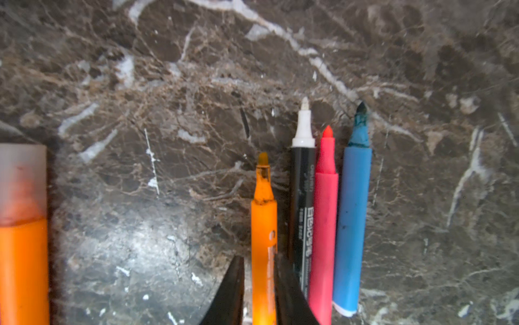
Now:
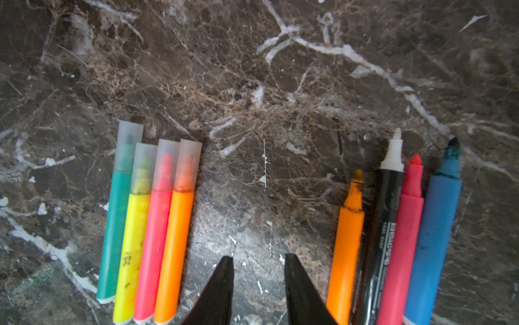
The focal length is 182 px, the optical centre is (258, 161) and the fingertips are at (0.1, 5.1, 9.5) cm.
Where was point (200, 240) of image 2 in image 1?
[74, 284]
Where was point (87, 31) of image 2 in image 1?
out of view
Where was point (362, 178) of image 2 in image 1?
[267, 162]
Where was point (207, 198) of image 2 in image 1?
[73, 223]
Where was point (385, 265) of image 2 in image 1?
[307, 256]
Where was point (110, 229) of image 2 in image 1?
out of view
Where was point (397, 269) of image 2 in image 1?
[320, 257]
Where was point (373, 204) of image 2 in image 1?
[289, 189]
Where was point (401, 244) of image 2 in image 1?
[321, 228]
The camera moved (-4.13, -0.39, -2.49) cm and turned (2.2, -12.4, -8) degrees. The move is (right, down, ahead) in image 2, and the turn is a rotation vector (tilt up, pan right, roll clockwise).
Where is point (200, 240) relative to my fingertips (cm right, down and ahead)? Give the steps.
Same point in image 1: (74, 284)
Lens distortion: small
With the camera's turn undone = (74, 284) rotated by (-2.2, 12.4, 8) degrees = (125, 251)
Disparity in x = 125 − 200 = -75 px
Pixels from centre = 125 − 258 = -133 px
Depth = (focal length × move right − pixels from centre × move ahead) / disparity = (182 × (-4.13) − (-133) × (-2.49)) / (-75) = (-751.66 − 331.17) / (-75) = -1082.83 / (-75) = 14.4 cm
Right of the camera ≈ -4.6 cm
Down from the camera ≈ 5.8 cm
Offset = (right, down, depth) − fingertips = (-4.6, 5.8, 14.4) − (0.1, 5.1, 9.5) = (-4.7, 0.7, 4.9) cm
Between the fingers? no
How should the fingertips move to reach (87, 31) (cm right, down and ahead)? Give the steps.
Same point in image 1: out of view, so can't triangulate
Depth by eye ≈ 14.6 cm
Right of the camera ≈ -13.8 cm
Down from the camera ≈ -9.8 cm
Offset = (right, down, depth) − fingertips = (-13.8, -9.8, 14.6) − (0.1, 5.1, 9.5) = (-13.9, -14.9, 5.1) cm
Between the fingers? no
